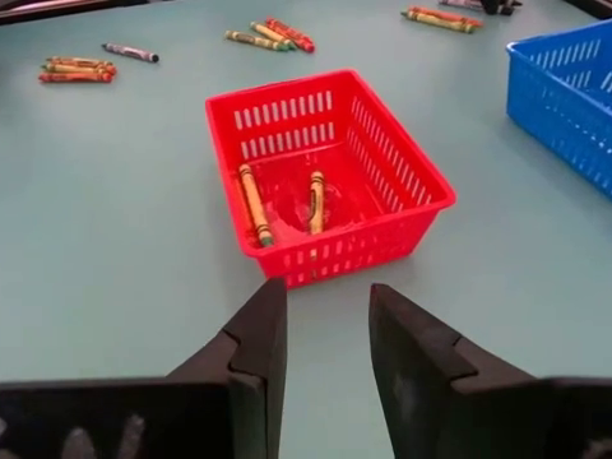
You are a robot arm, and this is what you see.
At which pixel can you see a red basket, and how far away, in inches? -> (324, 166), 12.7 in
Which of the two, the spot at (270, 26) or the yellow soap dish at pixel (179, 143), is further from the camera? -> Not found.
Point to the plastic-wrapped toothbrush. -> Can't see any plastic-wrapped toothbrush.
what is distance of the spot at (297, 262) to the camera
I need it in inches. -> 8.6
